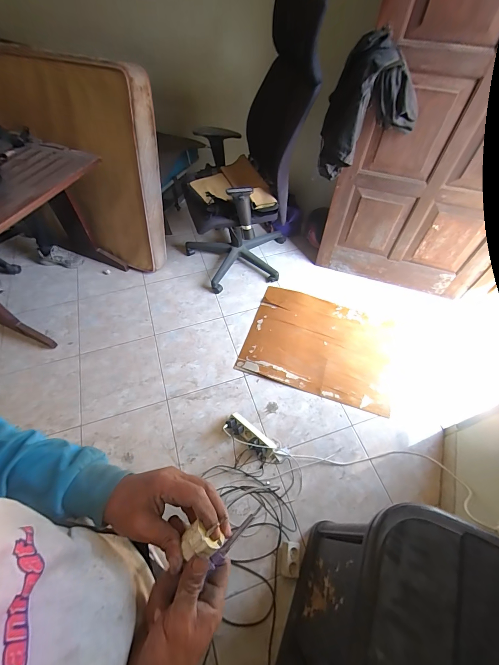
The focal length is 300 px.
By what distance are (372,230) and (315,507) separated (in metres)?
1.439

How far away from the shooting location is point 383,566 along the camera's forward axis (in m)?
0.478

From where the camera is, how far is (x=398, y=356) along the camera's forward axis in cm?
176.7

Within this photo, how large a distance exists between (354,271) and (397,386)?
2.479ft

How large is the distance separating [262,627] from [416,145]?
1.978m

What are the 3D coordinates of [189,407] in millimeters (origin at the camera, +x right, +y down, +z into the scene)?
(-292, 368, 1459)

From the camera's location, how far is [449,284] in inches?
68.60

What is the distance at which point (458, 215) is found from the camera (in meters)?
1.488

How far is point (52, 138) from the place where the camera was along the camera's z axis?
155.7 centimetres

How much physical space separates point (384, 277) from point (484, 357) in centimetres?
71.9

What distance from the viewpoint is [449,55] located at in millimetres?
1080

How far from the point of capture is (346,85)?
1134 millimetres

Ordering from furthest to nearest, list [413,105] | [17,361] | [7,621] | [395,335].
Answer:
[395,335] → [17,361] → [413,105] → [7,621]

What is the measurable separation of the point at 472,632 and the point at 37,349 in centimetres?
192.5

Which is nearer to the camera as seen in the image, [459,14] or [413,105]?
[459,14]

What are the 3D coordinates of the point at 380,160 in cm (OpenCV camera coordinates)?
(61.1, -80.1, 139.1)

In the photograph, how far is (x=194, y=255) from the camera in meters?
2.051

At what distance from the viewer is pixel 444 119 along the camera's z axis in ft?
3.959

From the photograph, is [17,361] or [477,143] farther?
[17,361]

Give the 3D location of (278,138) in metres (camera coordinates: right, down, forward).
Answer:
(0.146, -0.976, 1.495)

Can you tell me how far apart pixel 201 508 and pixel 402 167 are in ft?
5.309

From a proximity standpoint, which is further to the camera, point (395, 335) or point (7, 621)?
point (395, 335)

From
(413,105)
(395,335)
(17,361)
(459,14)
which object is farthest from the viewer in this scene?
(395,335)
